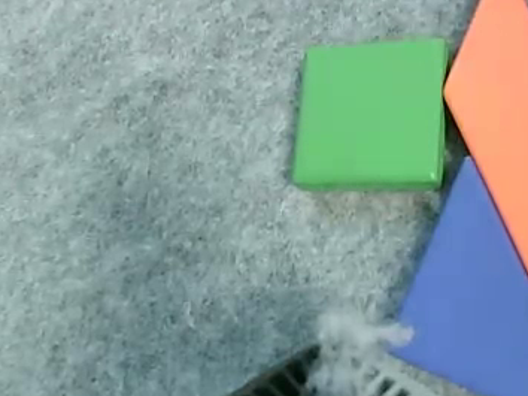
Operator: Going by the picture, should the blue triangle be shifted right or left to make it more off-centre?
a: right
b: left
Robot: a
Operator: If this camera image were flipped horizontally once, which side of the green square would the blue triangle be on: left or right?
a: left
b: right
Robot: a
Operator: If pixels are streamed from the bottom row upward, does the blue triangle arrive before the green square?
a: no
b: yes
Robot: b
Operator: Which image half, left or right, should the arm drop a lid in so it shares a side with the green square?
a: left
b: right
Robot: b
